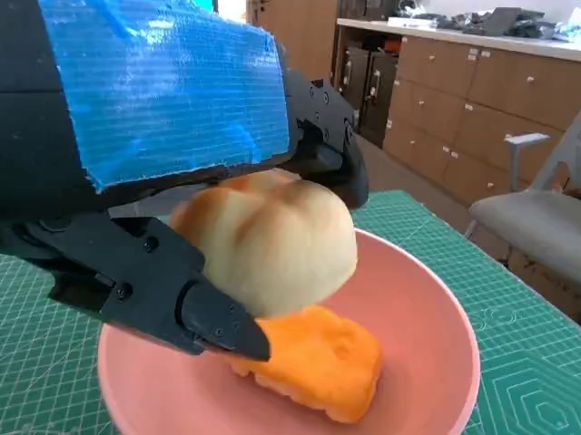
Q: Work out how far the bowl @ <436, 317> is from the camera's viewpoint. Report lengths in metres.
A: 0.220 metres
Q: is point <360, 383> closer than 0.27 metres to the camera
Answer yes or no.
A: Yes
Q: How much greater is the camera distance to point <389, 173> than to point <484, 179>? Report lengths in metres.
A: 0.454 metres
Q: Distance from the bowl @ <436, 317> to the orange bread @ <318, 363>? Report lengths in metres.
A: 0.079 metres
